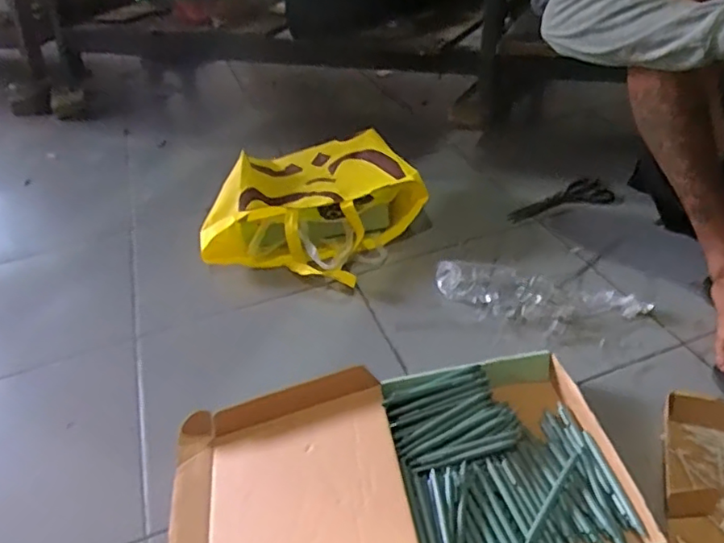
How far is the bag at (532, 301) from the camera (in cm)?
102.4
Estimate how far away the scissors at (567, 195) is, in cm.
129.5
